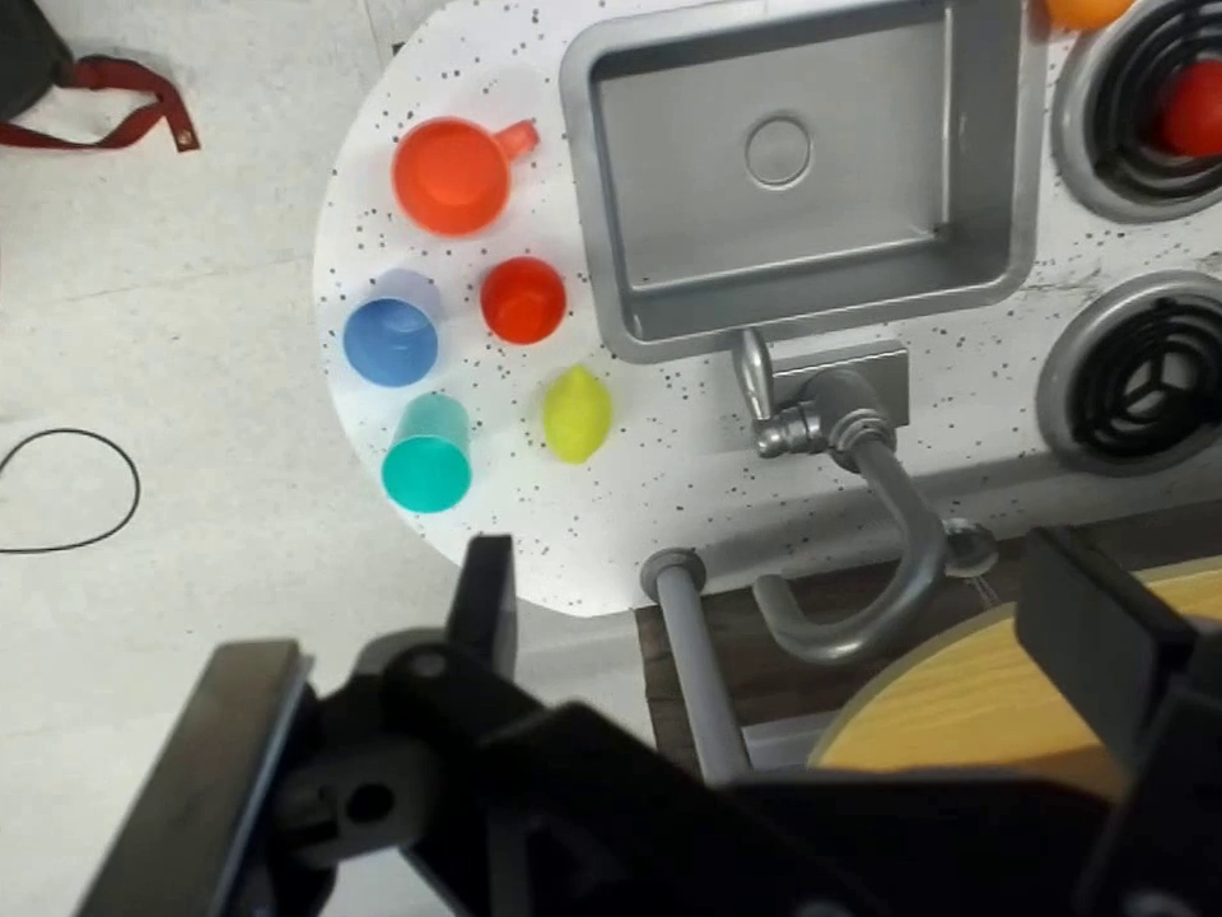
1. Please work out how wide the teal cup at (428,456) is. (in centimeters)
4.2
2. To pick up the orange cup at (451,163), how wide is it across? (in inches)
2.3
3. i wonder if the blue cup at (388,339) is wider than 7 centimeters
no
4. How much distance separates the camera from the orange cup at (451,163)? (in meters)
0.450
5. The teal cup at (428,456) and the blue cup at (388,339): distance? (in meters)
0.066
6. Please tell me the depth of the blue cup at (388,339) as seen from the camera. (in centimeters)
45.9
